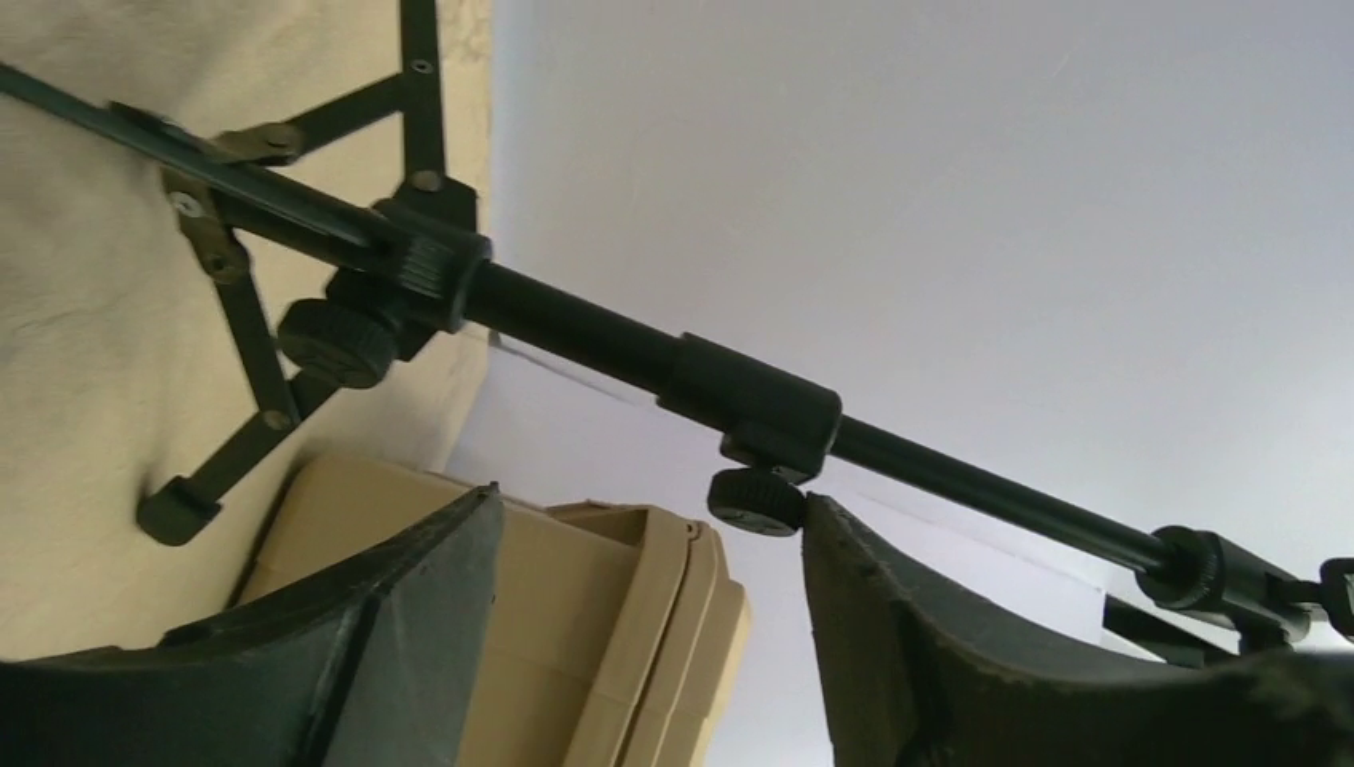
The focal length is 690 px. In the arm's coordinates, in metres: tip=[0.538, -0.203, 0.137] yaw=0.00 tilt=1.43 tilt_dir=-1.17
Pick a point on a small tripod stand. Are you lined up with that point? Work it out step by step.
Small tripod stand: at (420, 283)
Spot straight below the gripper: (650, 502)
Gap right in the picture ≈ 0.029 m (as if seen from straight overhead; perspective puts the point's pixel left of the landing spot)
Gap up in the picture ≈ -0.002 m
Picture right, in the arm's axes = (cos(yaw), sin(yaw)) = (cos(0.00), sin(0.00)) = (1.000, 0.000)
Picture up, in the arm's axes = (-sin(yaw), cos(yaw)) = (0.000, 1.000)
Move = gap right × picture right + gap up × picture up = 0.029 × (1.000, 0.000) + (-0.002) × (0.000, 1.000) = (0.029, -0.002) m
New position = tip + move = (0.538, -0.203) + (0.029, -0.002) = (0.567, -0.205) m
Distance to move = √(0.029² + (-0.002)²) = 0.029 m
Lined up (within 0.02 m)? 0.029 ≥ 0.02, so no
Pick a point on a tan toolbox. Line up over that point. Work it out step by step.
Tan toolbox: at (618, 622)
Spot straight below the gripper: (650, 502)
Gap right in the picture ≈ -0.125 m
Gap up in the picture ≈ -0.100 m
Picture right, in the arm's axes = (cos(yaw), sin(yaw)) = (cos(0.00), sin(0.00)) = (1.000, 0.000)
Picture up, in the arm's axes = (-sin(yaw), cos(yaw)) = (0.000, 1.000)
Move = gap right × picture right + gap up × picture up = -0.125 × (1.000, 0.000) + (-0.100) × (0.000, 1.000) = (-0.125, -0.100) m
New position = tip + move = (0.538, -0.203) + (-0.125, -0.100) = (0.413, -0.303) m
Distance to move = √((-0.125)² + (-0.100)²) = 0.160 m
Lined up before moving (within 0.02 m)? 0.160 ≥ 0.02, so no
